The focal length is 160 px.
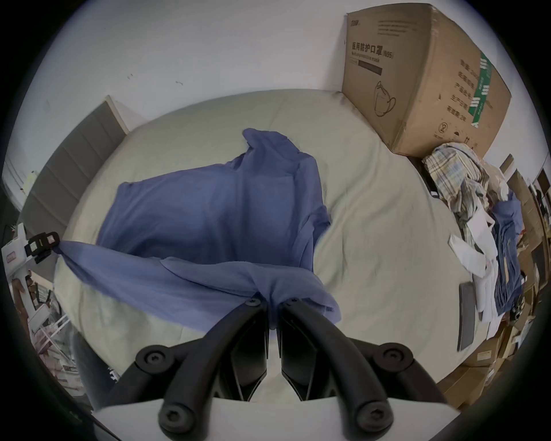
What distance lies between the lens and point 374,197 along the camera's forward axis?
0.298m

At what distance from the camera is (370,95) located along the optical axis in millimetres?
420

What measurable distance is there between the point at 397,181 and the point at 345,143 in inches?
6.93

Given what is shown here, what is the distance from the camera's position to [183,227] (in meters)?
0.289

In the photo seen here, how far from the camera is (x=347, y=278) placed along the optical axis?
0.228 m

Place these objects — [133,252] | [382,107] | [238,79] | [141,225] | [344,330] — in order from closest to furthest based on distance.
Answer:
[344,330] < [133,252] < [141,225] < [382,107] < [238,79]

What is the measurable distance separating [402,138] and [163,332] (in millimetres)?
715

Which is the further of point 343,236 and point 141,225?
point 141,225

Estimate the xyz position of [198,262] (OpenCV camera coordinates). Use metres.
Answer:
(-0.131, 0.070, 0.252)

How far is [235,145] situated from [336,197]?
0.305 metres

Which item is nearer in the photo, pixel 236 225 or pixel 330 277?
pixel 330 277

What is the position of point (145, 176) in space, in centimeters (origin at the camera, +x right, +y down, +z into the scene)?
(-41.1, -14.1, 39.9)

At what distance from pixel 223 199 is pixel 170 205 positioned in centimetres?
13.7

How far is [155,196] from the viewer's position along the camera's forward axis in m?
0.342

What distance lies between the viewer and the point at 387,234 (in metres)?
0.257

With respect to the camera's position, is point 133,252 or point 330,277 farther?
point 133,252

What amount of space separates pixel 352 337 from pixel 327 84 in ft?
3.441

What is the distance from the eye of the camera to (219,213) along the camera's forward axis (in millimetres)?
297

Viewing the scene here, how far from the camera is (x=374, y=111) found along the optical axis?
0.427m

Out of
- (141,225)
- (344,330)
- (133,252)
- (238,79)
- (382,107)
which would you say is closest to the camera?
(344,330)

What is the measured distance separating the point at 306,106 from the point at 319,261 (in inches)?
23.53

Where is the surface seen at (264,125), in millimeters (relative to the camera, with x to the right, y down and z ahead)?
(-35, -302, 462)

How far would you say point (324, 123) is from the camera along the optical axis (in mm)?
457
